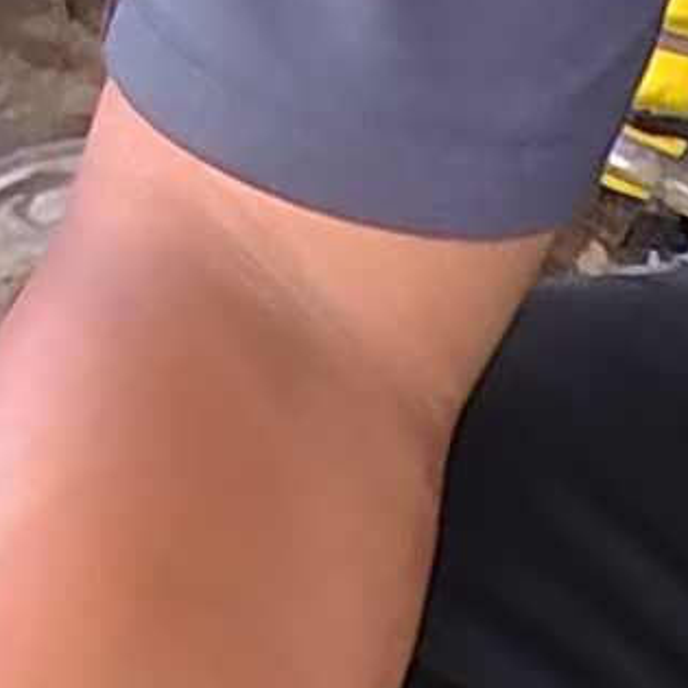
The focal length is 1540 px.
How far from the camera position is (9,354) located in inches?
9.86

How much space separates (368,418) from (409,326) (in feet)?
0.06

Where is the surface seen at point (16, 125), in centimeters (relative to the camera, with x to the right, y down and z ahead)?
(-21.6, -14.4, 99.6)

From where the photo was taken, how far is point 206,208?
0.818ft

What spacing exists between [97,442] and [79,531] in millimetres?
14

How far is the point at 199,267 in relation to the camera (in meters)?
0.25

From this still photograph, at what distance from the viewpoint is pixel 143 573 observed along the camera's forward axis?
224 mm

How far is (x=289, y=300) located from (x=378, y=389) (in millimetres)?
23

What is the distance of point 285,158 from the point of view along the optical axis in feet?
0.79

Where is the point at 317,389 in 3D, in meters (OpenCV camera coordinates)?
(-0.004, 0.007, 0.254)

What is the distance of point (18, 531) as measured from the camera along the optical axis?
224 mm

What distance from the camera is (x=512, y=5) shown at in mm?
235

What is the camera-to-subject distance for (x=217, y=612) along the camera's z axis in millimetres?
229

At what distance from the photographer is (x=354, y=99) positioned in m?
0.23

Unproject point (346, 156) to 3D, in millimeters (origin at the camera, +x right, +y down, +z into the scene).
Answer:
(0, -29, 237)

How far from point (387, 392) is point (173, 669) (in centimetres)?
6.3
